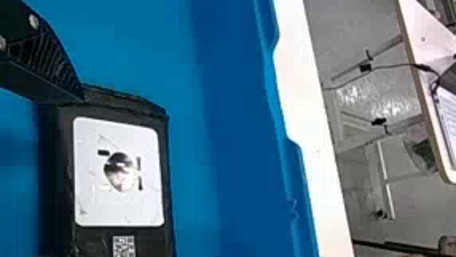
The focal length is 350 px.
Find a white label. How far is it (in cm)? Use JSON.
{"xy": [117, 149], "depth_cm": 21.4}
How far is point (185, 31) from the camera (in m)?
0.311
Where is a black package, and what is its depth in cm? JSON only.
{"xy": [112, 224], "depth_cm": 20.1}
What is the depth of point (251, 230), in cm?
26.0
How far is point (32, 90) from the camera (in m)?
0.153
